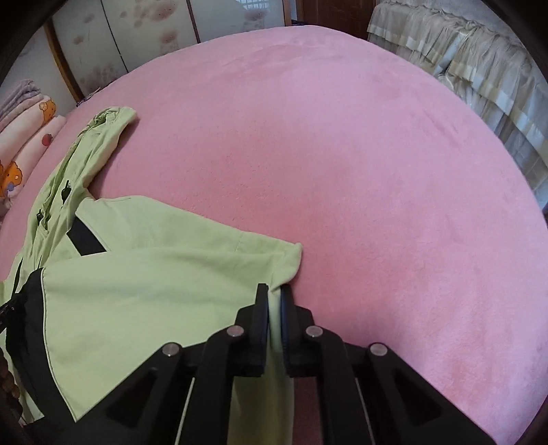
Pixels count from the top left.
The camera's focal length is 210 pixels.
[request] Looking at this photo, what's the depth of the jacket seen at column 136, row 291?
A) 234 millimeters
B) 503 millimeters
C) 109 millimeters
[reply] C) 109 millimeters
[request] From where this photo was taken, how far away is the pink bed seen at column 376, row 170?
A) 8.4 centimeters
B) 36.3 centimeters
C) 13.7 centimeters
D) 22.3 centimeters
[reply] C) 13.7 centimeters
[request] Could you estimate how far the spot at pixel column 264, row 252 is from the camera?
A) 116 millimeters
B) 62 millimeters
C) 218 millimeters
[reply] A) 116 millimeters
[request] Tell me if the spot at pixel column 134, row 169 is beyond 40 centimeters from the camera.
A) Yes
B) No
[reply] B) No
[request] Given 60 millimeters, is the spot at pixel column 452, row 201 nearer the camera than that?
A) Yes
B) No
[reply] B) No
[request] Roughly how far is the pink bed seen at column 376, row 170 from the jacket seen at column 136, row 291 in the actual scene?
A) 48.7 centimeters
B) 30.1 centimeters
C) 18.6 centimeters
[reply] C) 18.6 centimeters
